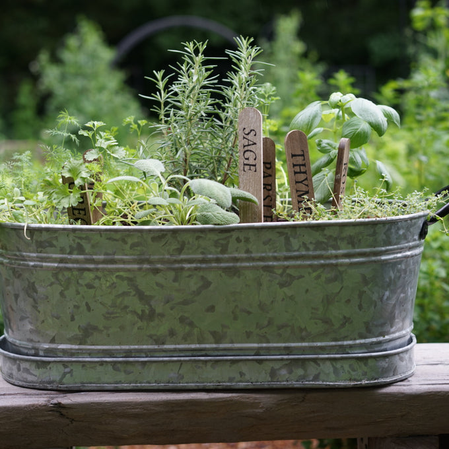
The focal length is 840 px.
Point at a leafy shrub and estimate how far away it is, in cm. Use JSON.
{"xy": [84, 79], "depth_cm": 379.5}
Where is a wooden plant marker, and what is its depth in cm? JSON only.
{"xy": [250, 163], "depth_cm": 81.9}
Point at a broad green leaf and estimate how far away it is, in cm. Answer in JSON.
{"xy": [215, 215], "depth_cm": 76.7}
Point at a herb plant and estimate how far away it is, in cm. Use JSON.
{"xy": [204, 111], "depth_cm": 86.2}
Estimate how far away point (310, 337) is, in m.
0.794
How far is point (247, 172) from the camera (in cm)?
81.9
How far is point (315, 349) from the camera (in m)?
0.797
